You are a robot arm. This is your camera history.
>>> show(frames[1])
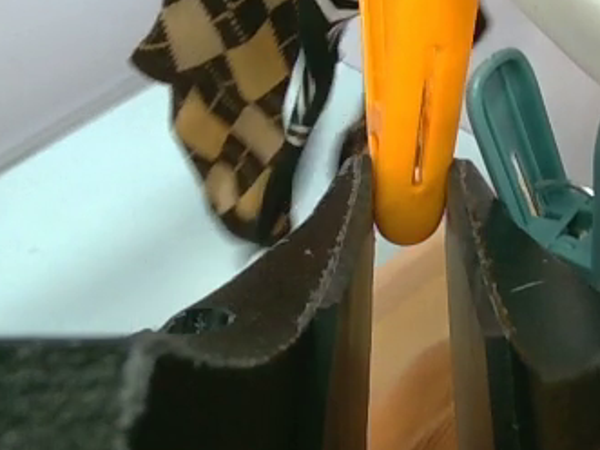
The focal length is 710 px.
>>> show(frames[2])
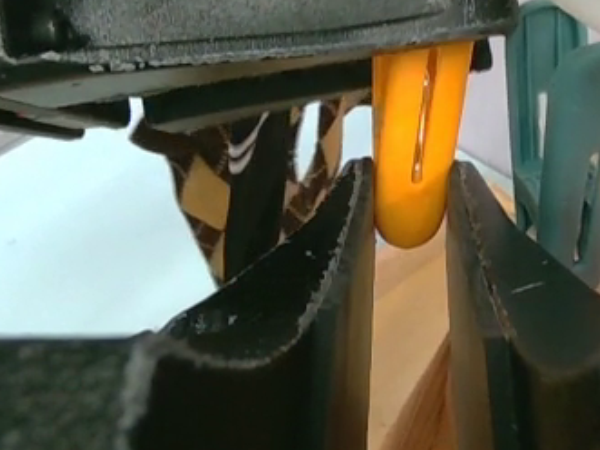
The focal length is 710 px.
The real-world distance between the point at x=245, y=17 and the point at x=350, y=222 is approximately 0.042 m.
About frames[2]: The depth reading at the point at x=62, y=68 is 0.124 m.
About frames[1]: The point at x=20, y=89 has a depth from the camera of 0.777 m.
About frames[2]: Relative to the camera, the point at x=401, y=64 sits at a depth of 0.134 m.
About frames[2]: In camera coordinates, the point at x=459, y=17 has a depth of 0.118 m.
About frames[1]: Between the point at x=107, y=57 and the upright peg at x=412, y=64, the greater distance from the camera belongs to the point at x=107, y=57.
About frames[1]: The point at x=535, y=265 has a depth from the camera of 0.095 m.
